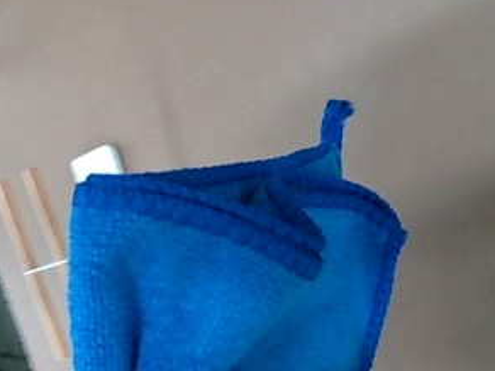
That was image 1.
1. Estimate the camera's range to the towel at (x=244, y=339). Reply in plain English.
About 5.6 inches.
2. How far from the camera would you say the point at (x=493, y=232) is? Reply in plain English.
About 19.0 inches from the camera.
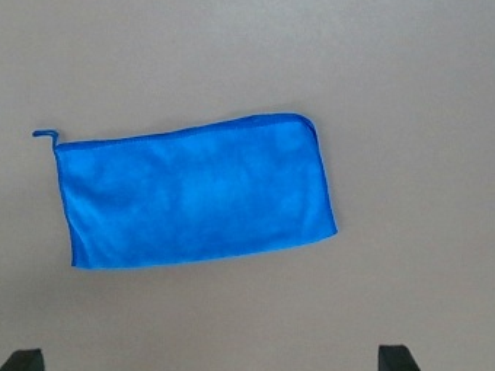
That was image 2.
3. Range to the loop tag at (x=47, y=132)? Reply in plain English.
24.9 inches or so.
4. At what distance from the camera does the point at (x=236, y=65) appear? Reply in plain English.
Approximately 24.3 inches.
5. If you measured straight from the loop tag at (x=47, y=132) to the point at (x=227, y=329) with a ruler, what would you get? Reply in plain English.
Around 12.1 inches.
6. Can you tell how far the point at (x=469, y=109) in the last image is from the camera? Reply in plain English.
Approximately 24.0 inches.
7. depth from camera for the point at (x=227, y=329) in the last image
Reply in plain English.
About 26.5 inches from the camera.
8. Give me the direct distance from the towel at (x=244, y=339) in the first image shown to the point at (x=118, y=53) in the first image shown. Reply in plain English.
Close to 27.4 inches.
